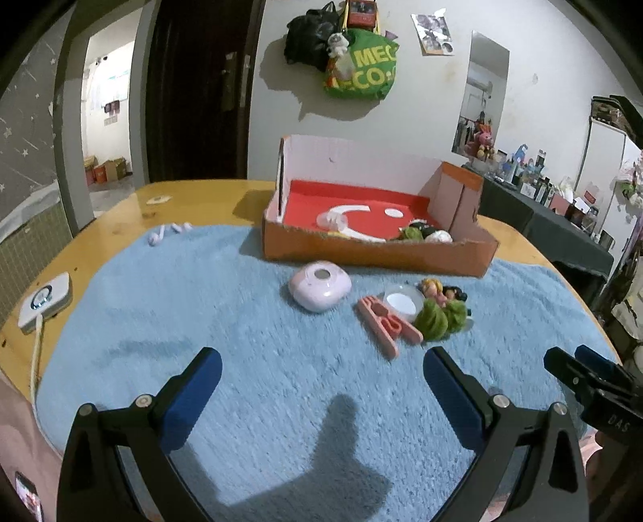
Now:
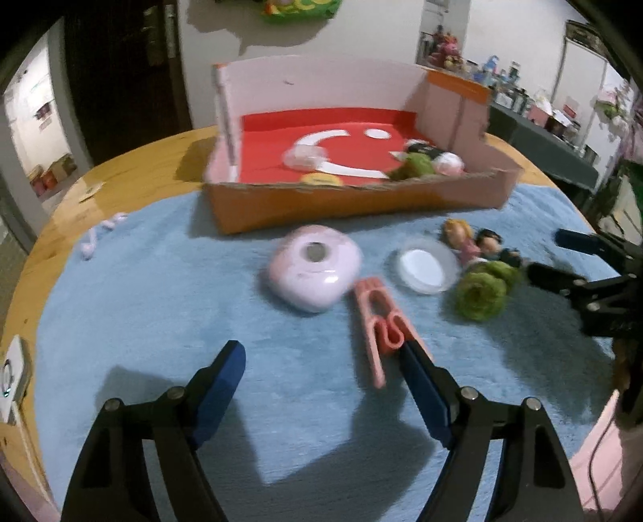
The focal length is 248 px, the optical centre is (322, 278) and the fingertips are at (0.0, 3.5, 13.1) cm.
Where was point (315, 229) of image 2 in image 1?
[326, 262]
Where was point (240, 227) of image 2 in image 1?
[278, 254]
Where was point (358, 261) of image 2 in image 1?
[348, 287]
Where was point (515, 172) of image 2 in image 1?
[487, 244]
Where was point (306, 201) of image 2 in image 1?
[322, 245]
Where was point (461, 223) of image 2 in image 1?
[435, 280]
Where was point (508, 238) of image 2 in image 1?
[478, 298]
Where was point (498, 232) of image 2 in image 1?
[466, 291]
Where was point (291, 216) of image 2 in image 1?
[312, 255]
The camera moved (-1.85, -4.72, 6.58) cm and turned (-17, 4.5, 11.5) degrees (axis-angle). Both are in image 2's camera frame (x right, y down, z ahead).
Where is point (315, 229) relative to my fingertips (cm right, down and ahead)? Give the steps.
In image 1: (326, 262)
Lens distortion: small
With the camera's turn undone = (326, 262) rotated by (17, -4.5, -11.5) degrees = (295, 186)
Parallax in y = 186 - 229 = -43 px
Pixels from centre = 186 - 278 = -92 px
Depth = (focal length * move down - pixels from centre * move ahead) / parallax = (248 * (-4.72) - (-92) * 6.58) / (-43) = (-1170.56 - (-605.36)) / (-43) = -565.2 / (-43) = 13.1 cm
Right of the camera = (x - centre x) * depth / focal length = (315 - 322) * 13.1 / 248 = -0.4 cm
Down from the camera = (y - centre y) * depth / focal length = (229 - 278) * 13.1 / 248 = -2.6 cm
From the fingertips = (right, down, depth) - fingertips = (-0.4, -2.6, 13.1) - (0.0, 3.5, 13.1) = (-0.4, -6.1, 0.0) cm
Between the fingers? no
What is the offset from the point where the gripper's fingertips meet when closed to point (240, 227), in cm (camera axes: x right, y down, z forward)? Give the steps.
In image 1: (278, 254)
Lens distortion: too large to triangulate
Depth ≈ 15.8 cm
Right of the camera ≈ -5.5 cm
Down from the camera ≈ -3.5 cm
From the fingertips = (right, down, depth) - fingertips = (-5.5, -3.5, 15.8) - (0.0, 3.5, 13.1) = (-5.5, -7.0, 2.7) cm
Between the fingers? no
